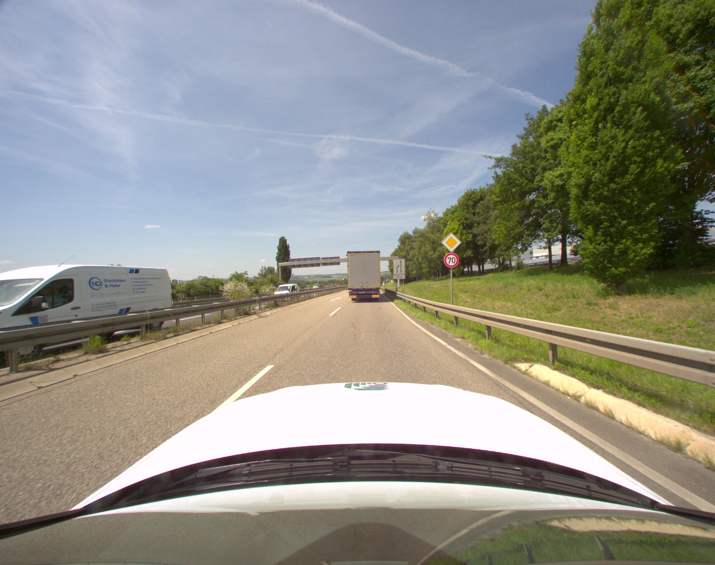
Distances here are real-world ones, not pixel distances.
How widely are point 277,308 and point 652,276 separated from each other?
18.4 m

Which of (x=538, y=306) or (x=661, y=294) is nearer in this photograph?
(x=661, y=294)

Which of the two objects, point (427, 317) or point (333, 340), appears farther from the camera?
point (427, 317)

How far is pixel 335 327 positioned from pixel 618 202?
9582 millimetres

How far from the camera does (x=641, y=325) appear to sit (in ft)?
21.3

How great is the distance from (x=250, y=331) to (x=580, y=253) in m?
11.5

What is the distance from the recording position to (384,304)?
18.9m

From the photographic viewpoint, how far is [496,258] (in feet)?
109

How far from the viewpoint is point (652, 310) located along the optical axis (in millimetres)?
6976

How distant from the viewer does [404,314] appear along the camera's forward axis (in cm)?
1257

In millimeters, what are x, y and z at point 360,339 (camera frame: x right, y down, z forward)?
(-68, 1550, 7163)

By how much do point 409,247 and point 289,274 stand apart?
27575 mm

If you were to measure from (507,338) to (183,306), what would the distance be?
34.0ft

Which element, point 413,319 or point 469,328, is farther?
point 413,319

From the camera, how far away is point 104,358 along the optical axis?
17.8 feet

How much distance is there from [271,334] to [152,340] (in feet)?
9.96

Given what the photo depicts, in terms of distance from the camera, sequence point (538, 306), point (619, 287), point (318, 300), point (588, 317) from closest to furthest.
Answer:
point (588, 317)
point (619, 287)
point (538, 306)
point (318, 300)

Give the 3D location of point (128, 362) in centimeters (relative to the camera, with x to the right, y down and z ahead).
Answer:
(-487, 167, 558)

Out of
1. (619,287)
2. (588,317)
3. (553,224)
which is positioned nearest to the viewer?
(588,317)

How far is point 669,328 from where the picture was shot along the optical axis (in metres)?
6.08

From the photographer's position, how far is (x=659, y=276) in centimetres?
1097

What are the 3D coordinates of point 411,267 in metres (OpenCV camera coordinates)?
(10.25, -2.73, 56.10)

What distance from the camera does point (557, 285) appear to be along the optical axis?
12296 millimetres
